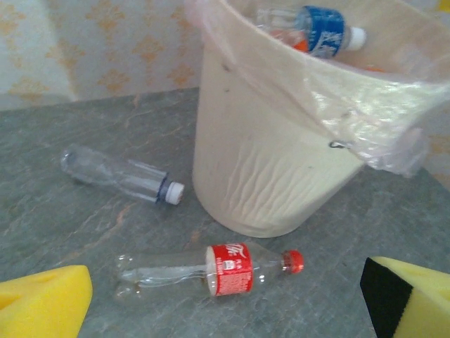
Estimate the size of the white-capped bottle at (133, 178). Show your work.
Actual size ≈ 18.8 cm
Edge pixels: (61, 156), (182, 194)
Size in the image = √((182 − 61)² + (194 − 156)²) = 127 px
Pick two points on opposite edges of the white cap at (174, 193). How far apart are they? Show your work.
Actual size ≈ 3.3 cm
Edge pixels: (171, 203), (178, 182)
Size in the image = √((178 − 171)² + (203 − 182)²) = 22 px
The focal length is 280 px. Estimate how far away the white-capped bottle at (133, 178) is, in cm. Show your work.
Depth = focal length × actual size / size in the image = 280 × 18.8 / 127 = 41.4 cm
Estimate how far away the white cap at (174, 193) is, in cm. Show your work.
Depth = focal length × actual size / size in the image = 280 × 3.3 / 22 = 42.0 cm
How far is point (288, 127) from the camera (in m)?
0.239
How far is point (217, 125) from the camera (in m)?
0.303
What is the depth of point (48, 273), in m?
0.086
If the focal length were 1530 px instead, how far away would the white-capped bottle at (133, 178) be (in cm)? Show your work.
Depth = focal length × actual size / size in the image = 1530 × 18.8 / 127 = 226.5 cm
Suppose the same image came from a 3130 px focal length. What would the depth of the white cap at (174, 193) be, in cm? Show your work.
Depth = focal length × actual size / size in the image = 3130 × 3.3 / 22 = 469.5 cm
